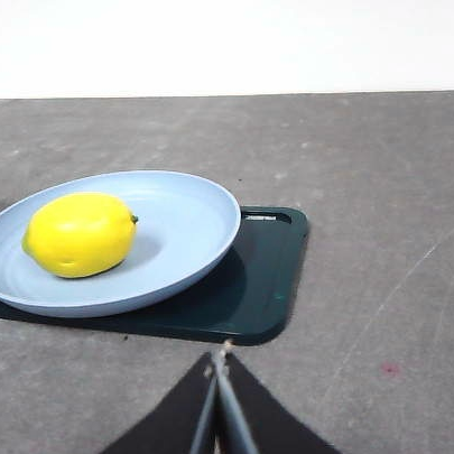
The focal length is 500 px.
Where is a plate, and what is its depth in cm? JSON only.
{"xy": [190, 215], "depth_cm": 41.6}
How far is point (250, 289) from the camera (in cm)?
34.6
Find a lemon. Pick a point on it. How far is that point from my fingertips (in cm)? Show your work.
Where the fingertips would meet: pixel (221, 389), depth ≈ 12.3 cm
Lemon: pixel (80, 234), depth ≈ 33.7 cm
Ahead = object depth − fingertip depth = 33.7 − 12.3 = 21.4 cm
Right of the fingertips ≈ -9.2 cm
Down from the fingertips ≈ -5.2 cm
Straight-line distance = √(ahead² + right² + down²) = √(21.4² + (-9.2)² + (-5.2)²) = 23.9 cm
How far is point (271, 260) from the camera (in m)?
0.373
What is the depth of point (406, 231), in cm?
39.9
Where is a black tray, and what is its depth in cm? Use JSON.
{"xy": [242, 302], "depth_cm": 33.5}
